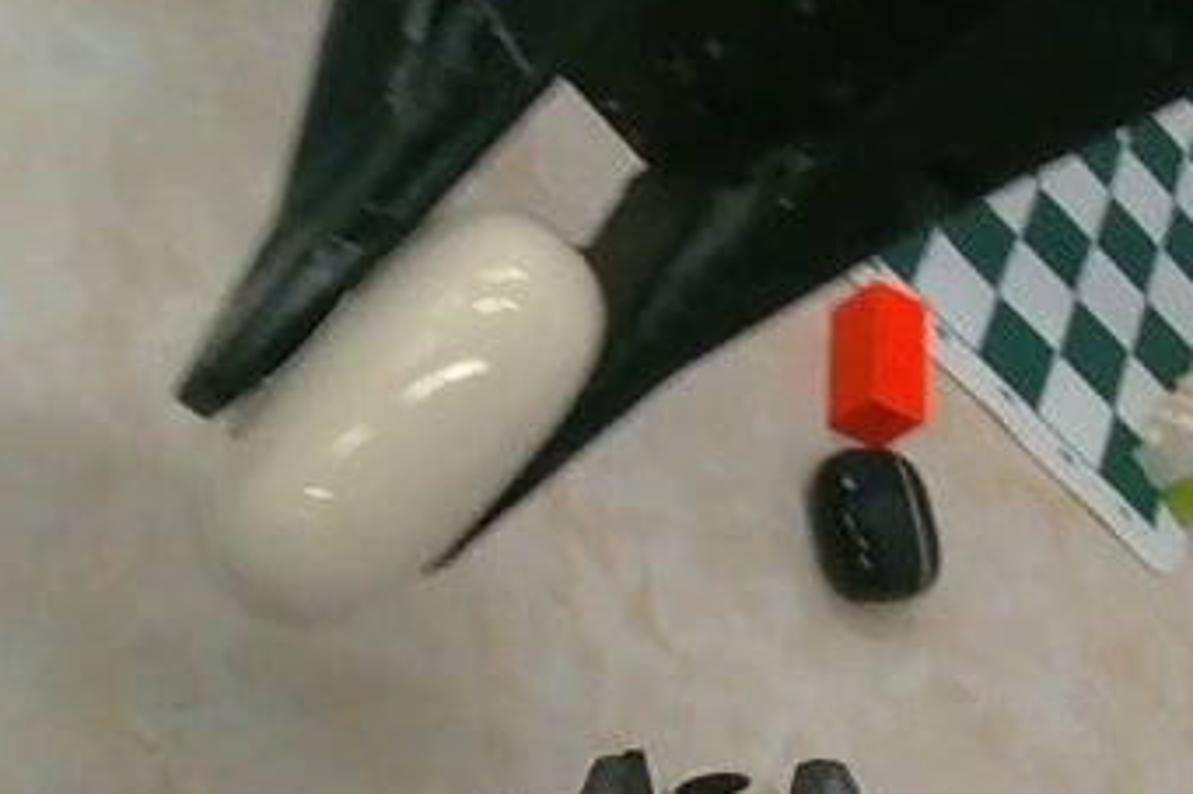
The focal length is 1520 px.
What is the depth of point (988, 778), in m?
0.527
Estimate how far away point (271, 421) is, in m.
0.159
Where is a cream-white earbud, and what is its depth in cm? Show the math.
Position in the image: (414, 407)
Edge pixels: (239, 584), (573, 250)
Span in pixels = sqrt((573 - 239)^2 + (584 - 250)^2) = 472 px
Actual span ≈ 5.0 cm
Distance from the camera = focal length * actual span / span in pixels = 1520 * 5.0 / 472 = 16.1 cm
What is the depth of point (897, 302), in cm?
53.3
